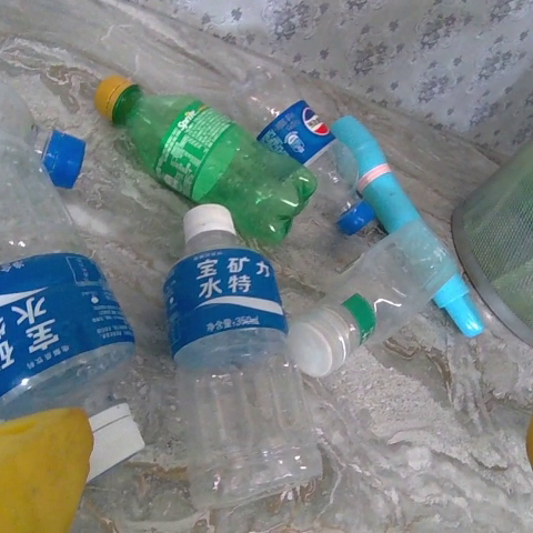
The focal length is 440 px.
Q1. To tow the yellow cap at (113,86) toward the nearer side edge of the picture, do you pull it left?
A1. yes

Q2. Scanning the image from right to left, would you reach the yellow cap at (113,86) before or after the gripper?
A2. after

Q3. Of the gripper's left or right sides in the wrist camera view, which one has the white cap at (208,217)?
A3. left

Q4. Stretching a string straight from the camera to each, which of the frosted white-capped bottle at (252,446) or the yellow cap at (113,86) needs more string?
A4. the yellow cap

